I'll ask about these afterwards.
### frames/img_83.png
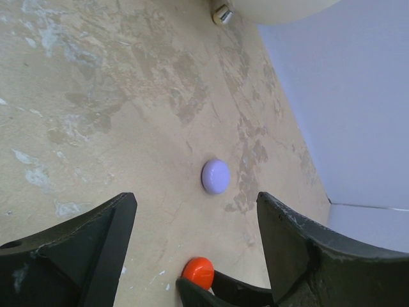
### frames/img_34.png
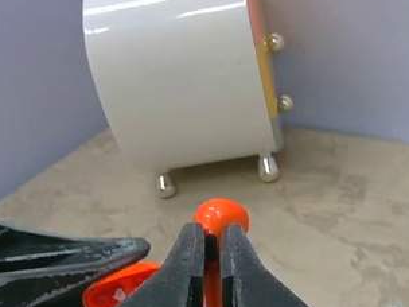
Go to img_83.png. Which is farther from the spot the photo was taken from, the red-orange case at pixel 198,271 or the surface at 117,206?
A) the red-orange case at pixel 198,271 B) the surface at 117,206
A
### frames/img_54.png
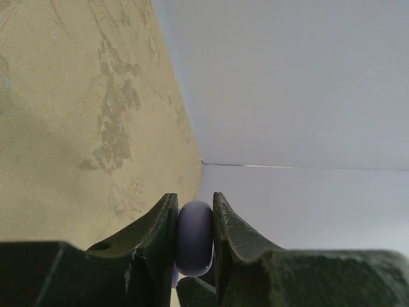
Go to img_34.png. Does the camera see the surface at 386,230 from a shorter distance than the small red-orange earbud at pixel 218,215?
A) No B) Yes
A
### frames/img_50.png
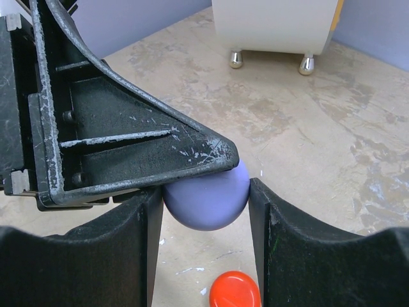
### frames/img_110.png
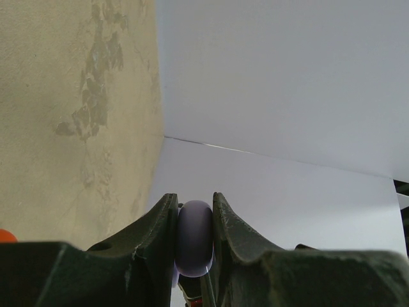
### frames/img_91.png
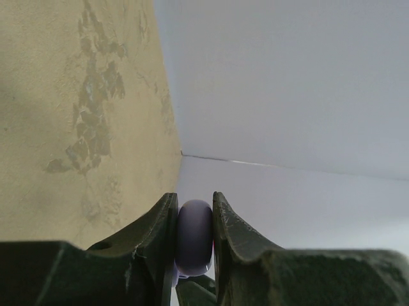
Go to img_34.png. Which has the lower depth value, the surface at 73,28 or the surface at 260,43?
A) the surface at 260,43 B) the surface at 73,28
A
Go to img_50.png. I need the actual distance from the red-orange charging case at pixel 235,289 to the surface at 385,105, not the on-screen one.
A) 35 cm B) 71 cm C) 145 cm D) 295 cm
A
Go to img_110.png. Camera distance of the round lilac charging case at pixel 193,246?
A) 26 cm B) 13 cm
B
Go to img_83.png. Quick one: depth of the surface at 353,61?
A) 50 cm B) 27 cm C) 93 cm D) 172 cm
A
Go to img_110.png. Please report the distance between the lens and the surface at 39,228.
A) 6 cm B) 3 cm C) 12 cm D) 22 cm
D
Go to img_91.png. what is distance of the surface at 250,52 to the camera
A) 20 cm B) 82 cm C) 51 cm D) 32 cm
C
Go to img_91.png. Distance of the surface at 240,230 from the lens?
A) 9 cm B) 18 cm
A
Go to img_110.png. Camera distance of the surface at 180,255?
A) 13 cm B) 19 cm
A
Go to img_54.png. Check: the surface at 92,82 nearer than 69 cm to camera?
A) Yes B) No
A
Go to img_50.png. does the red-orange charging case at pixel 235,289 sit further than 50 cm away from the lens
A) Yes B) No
B
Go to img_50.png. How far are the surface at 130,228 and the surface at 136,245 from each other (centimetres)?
1 cm.
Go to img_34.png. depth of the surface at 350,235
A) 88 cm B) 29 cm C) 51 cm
C
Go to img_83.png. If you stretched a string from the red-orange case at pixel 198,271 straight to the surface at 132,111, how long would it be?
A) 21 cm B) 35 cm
A
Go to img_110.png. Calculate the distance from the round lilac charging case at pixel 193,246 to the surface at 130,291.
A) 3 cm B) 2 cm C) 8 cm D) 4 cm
C
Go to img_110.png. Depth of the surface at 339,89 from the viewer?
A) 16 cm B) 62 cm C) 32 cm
B
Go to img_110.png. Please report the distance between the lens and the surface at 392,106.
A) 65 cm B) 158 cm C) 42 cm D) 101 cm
A
